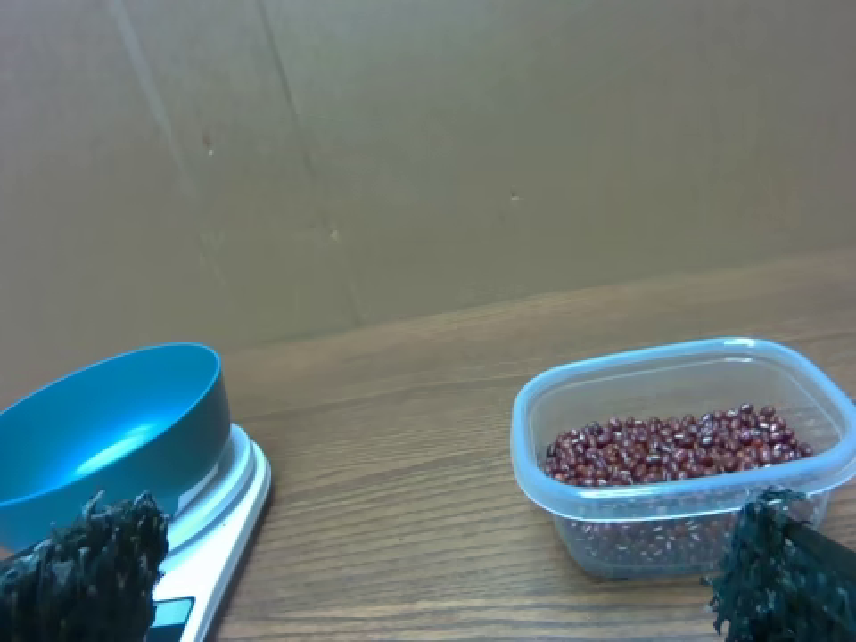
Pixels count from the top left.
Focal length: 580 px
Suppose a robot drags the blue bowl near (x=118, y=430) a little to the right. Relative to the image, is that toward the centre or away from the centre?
toward the centre
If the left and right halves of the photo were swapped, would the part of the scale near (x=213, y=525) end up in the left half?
no
